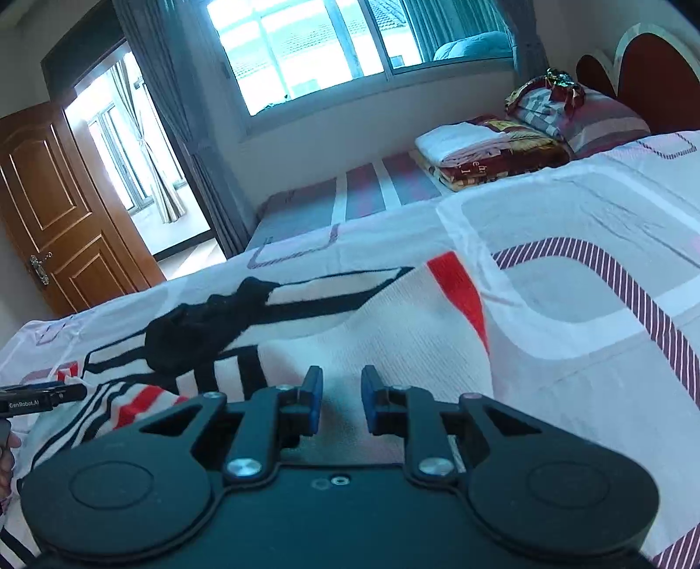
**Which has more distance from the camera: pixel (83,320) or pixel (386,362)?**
Pixel (83,320).

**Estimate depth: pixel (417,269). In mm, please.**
Approximately 227 mm.

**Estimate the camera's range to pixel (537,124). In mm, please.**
Approximately 1079 mm.

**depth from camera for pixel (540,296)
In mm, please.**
Approximately 184 mm.

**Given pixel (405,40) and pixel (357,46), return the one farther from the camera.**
Pixel (405,40).

